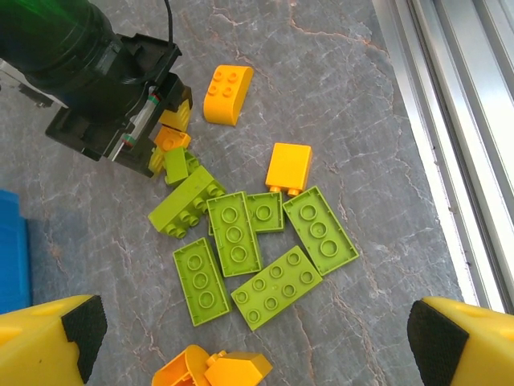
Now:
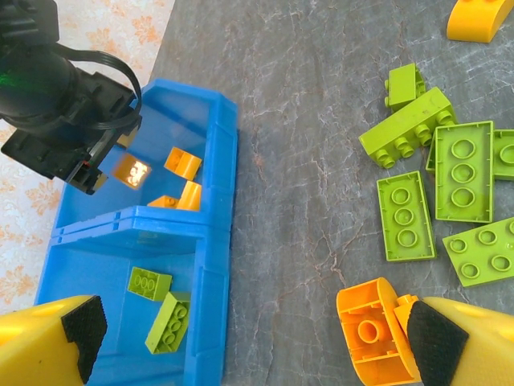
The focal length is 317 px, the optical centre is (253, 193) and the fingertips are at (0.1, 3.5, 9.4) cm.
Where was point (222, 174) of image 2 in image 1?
[6, 280]
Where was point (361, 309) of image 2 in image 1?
[176, 385]
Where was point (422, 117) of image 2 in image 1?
[195, 192]
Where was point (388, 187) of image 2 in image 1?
[183, 256]
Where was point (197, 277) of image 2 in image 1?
out of view
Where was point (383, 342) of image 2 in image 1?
out of view
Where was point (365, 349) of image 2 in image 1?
out of view
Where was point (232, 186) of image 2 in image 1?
[23, 288]
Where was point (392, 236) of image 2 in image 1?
[195, 300]
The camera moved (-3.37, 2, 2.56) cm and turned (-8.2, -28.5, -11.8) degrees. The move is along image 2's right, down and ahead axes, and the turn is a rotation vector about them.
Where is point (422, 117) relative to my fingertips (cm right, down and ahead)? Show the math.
Same point in image 1: (195, 192)
Lens distortion: small
Corrected for the turn = (195, 192) rotated by (8.2, 28.5, 11.8) degrees = (363, 149)
Disparity in x = 363 - 422 = -59 px
Pixels from centre = 363 - 253 = 110 px
Depth = (focal length * move right - pixels from centre * move ahead) / disparity = (317 * (-3.37) - 110 * 2.56) / (-59) = (-1068.29 - 281.6) / (-59) = -1349.89 / (-59) = 22.9 cm
Right of the camera = (x - centre x) * depth / focal length = (422 - 253) * 22.9 / 317 = 12.2 cm
Down from the camera = (y - centre y) * depth / focal length = (117 - 193) * 22.9 / 317 = -5.5 cm
Offset = (right, down, depth) - fingertips = (12.2, -5.5, 22.9) - (0.1, 3.5, 9.4) = (12.1, -9.0, 13.5) cm
If I closed now, would that point be between the fingertips? no
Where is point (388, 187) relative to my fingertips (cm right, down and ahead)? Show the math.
Same point in image 1: (183, 256)
Lens distortion: small
Corrected for the turn = (183, 256) rotated by (8.2, 28.5, 11.8) degrees = (336, 211)
Disparity in x = 336 - 388 = -52 px
Pixels from centre = 336 - 253 = 83 px
Depth = (focal length * move right - pixels from centre * move ahead) / disparity = (317 * (-3.37) - 83 * 2.56) / (-52) = (-1068.29 - 212.48) / (-52) = -1280.77 / (-52) = 24.6 cm
Right of the camera = (x - centre x) * depth / focal length = (388 - 253) * 24.6 / 317 = 10.5 cm
Down from the camera = (y - centre y) * depth / focal length = (187 - 193) * 24.6 / 317 = -0.5 cm
Offset = (right, down, depth) - fingertips = (10.5, -0.5, 24.6) - (0.1, 3.5, 9.4) = (10.4, -4.0, 15.2) cm
If I closed now, would that point be between the fingertips? no
